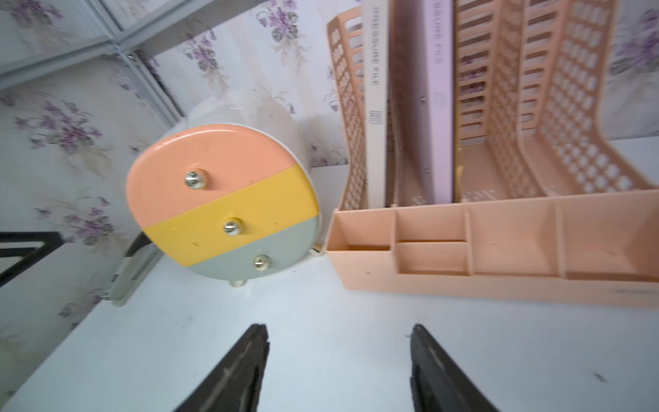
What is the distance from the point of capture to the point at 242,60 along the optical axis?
0.564 meters

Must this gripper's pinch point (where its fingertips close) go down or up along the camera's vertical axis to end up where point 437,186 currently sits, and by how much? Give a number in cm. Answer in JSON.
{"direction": "up", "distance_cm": 7.1}

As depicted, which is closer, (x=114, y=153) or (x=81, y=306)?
(x=81, y=306)

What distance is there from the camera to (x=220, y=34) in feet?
1.747

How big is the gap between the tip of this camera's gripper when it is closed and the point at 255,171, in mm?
212

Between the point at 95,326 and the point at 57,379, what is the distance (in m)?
0.083

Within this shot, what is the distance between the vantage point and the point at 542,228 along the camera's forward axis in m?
0.256

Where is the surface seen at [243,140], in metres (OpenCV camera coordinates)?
(-0.095, -0.065, 0.251)

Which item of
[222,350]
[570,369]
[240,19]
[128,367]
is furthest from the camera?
[240,19]

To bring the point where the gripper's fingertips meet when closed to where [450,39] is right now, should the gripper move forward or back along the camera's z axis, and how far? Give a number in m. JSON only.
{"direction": "forward", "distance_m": 0.089}

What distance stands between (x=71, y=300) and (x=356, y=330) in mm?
643

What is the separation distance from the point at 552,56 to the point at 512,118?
4.78 inches

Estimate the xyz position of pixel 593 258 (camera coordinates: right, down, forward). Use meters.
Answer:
(0.303, 0.058, 0.266)

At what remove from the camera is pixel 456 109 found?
219mm

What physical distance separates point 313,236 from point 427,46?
0.811 feet

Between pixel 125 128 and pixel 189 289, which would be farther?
pixel 125 128

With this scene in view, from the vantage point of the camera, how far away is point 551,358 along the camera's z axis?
227 mm

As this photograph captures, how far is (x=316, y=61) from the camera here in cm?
51.7

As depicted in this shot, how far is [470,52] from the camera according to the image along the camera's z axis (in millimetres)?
392

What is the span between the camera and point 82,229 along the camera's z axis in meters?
0.525

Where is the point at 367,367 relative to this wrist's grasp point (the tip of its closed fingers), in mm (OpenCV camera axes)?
(42, 127, 175)

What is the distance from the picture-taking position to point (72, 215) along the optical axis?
0.513m

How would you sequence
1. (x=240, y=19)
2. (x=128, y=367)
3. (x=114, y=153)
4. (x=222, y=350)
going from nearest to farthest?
(x=222, y=350) → (x=128, y=367) → (x=240, y=19) → (x=114, y=153)

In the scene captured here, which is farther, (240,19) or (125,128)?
(125,128)

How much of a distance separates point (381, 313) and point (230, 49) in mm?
621

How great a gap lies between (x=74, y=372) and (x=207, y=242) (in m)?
0.367

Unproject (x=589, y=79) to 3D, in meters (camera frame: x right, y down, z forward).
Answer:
(0.334, -0.151, 0.298)
